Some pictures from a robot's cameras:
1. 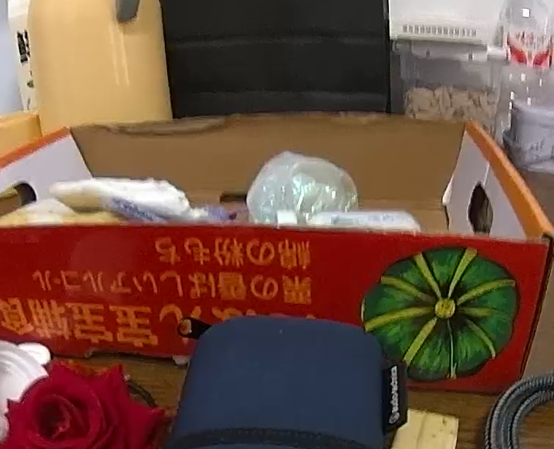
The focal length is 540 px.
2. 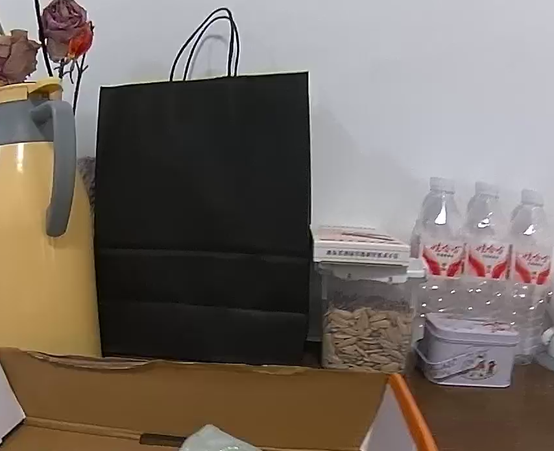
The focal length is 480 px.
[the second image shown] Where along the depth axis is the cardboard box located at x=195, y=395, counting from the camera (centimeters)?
34.1
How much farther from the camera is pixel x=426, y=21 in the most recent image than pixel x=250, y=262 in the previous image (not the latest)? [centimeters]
40.2
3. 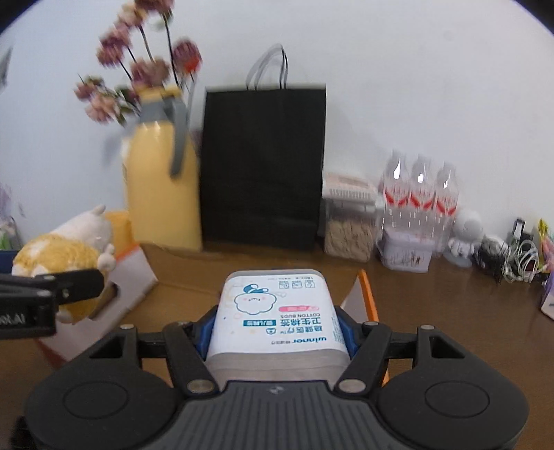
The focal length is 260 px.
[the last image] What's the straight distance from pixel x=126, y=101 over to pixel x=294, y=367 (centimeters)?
62.8
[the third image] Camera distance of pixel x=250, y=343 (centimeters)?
9.2
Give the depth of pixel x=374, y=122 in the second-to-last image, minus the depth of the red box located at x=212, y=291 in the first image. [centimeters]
41.2
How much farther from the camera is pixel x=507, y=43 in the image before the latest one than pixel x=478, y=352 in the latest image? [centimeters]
33.6
